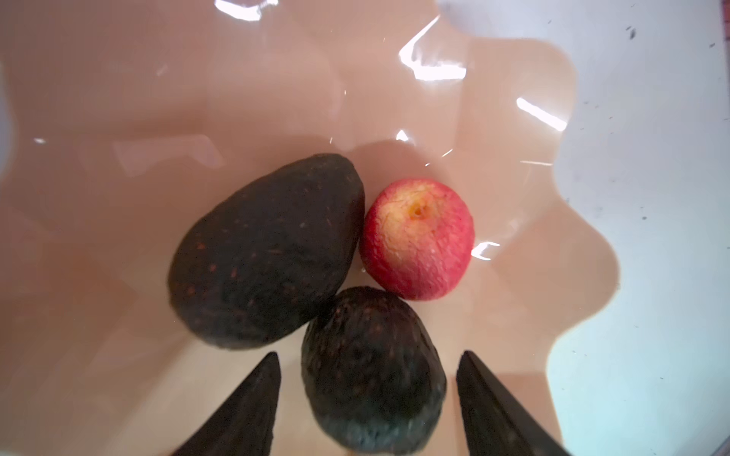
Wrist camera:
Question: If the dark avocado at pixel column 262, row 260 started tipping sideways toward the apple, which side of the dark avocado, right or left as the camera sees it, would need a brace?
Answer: right

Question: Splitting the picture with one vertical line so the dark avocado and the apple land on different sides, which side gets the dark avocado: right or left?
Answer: left

